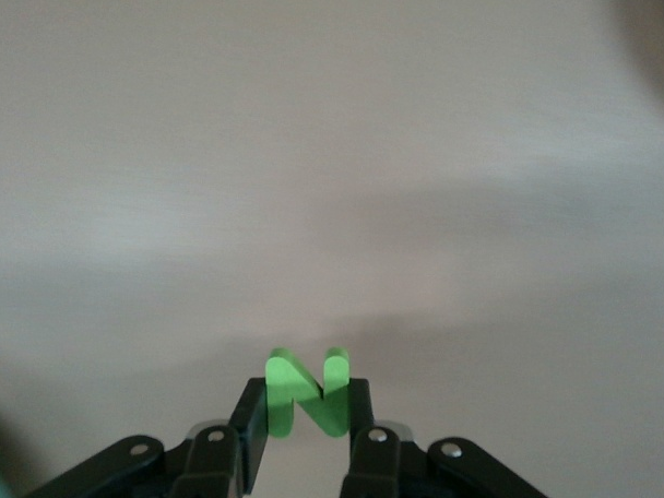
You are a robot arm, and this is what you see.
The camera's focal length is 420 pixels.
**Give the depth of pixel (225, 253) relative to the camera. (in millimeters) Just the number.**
213

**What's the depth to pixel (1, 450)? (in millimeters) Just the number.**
224

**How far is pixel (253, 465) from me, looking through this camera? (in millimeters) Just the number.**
131

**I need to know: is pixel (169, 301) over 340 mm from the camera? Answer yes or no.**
No

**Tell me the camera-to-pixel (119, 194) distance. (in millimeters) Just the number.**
213

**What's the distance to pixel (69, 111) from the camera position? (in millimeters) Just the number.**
211

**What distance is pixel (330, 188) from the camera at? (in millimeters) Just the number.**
210

